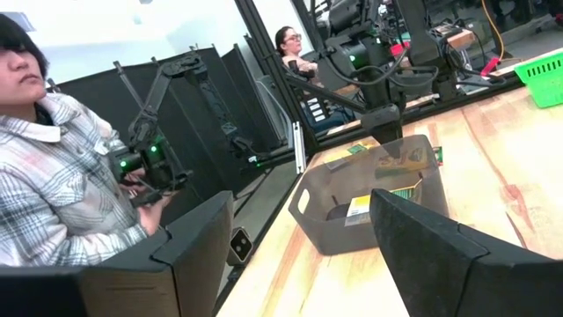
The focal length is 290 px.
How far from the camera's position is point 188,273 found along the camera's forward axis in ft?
0.203

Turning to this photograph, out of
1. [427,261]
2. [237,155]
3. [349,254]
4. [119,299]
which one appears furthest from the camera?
[237,155]

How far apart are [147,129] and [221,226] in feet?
2.016

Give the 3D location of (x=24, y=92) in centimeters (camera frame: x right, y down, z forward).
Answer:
(-59.3, -15.5, 64.9)

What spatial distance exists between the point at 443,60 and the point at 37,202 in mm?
927

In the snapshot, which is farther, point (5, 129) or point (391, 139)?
point (5, 129)

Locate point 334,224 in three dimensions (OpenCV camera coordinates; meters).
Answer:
(0.068, 0.085, 0.371)

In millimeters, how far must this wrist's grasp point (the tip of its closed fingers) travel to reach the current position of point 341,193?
391

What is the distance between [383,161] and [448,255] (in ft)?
1.244

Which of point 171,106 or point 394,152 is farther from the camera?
point 171,106

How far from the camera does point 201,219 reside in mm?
77

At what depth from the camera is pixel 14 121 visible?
647mm

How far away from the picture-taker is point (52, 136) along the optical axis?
692 mm

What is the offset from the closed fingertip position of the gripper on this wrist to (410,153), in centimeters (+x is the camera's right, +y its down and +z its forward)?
(17.8, -2.7, 31.0)

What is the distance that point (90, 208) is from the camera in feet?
2.303

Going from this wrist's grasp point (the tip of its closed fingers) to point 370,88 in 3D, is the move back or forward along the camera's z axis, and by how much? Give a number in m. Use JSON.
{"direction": "forward", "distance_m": 0.317}

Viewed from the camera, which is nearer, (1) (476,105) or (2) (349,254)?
(2) (349,254)

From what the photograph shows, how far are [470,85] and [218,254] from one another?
0.754 m

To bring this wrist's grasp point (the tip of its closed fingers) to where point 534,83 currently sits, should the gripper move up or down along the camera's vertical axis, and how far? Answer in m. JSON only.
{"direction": "up", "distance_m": 0.148}

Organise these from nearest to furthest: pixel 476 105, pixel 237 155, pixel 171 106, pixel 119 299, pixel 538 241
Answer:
pixel 119 299, pixel 538 241, pixel 476 105, pixel 237 155, pixel 171 106

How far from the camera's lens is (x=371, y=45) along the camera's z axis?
444mm

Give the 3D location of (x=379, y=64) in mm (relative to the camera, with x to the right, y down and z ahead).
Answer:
(149, -145, 433)

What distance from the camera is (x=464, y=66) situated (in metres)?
0.650

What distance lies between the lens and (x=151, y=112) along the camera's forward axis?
652mm

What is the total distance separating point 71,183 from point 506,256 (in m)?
0.834

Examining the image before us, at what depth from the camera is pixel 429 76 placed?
44.9 centimetres

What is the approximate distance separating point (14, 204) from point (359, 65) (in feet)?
2.371
